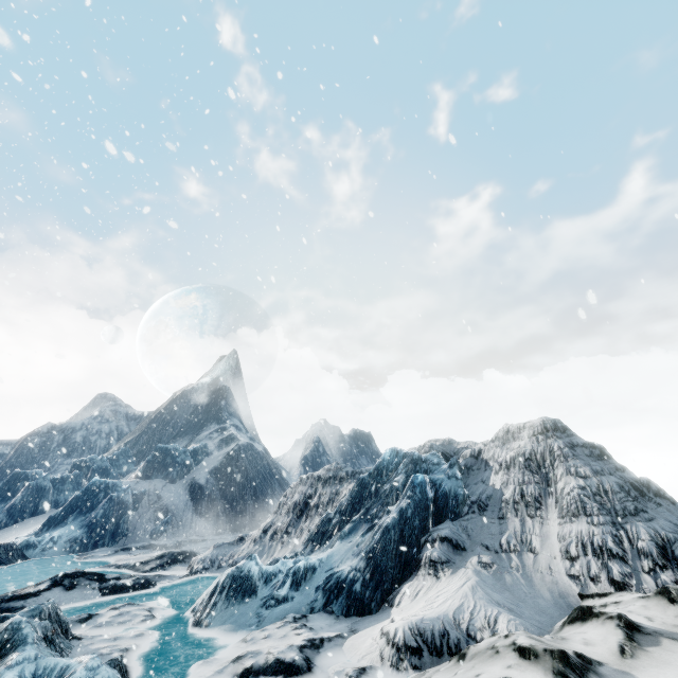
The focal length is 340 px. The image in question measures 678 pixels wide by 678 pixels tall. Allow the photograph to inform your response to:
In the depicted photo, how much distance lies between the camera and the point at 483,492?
41.6ft

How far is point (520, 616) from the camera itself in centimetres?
743

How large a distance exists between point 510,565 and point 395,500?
192 inches

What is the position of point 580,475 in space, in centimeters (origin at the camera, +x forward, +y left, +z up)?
(1061, -754, -426)

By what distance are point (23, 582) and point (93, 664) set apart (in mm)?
19785

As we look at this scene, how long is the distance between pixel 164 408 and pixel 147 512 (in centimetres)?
2899

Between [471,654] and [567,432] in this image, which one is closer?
[471,654]

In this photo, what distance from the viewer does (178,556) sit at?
64.4 feet

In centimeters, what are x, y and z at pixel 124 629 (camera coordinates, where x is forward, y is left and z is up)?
(953, 603, -818)

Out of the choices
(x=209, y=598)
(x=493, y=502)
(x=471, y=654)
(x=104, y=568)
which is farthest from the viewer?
(x=104, y=568)

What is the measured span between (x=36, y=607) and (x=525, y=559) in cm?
1217

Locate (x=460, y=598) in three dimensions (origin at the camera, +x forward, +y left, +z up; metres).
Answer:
(8.09, -2.90, -6.18)

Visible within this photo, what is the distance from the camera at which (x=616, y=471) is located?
10617mm

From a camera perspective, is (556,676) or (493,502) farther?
(493,502)

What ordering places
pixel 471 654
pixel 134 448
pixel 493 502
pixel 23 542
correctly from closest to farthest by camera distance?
pixel 471 654 < pixel 493 502 < pixel 23 542 < pixel 134 448

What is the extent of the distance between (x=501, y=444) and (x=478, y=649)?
9.92m

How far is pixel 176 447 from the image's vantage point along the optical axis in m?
43.1

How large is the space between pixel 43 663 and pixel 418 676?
6.48 m

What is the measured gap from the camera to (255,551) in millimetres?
17953

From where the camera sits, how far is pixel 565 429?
490 inches

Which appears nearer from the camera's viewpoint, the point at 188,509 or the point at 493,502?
the point at 493,502

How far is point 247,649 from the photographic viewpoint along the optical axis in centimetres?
768

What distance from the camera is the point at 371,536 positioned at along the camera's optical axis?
11727mm
